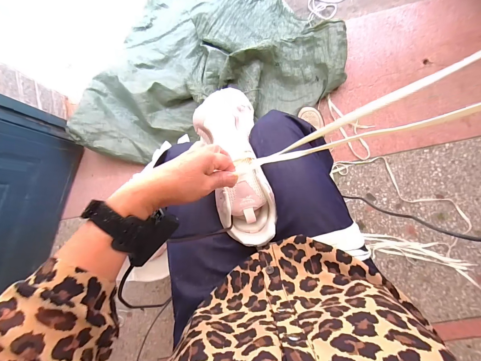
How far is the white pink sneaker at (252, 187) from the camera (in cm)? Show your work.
Edge pixels: (217, 90), (254, 246)
Real span across the view ≈ 27.8 cm
Span in the image = √((254 − 217)² + (246 − 90)²) = 160 px
Focal length ≈ 250 px
Depth = focal length × real span / span in the image = 250 × 27.8 / 160 = 43.4 cm
